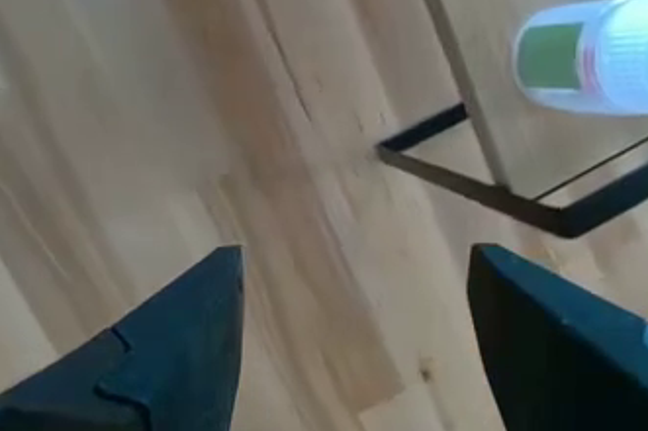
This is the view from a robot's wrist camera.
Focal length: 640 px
After spinning the image a full circle, would the bottle at (639, 53) lie right or left of centre?
Answer: Right.
If you stood where the camera is, facing the same way, which way, right or left, would you turn your head to look straight at the bottle at (639, 53)?
Answer: Right.
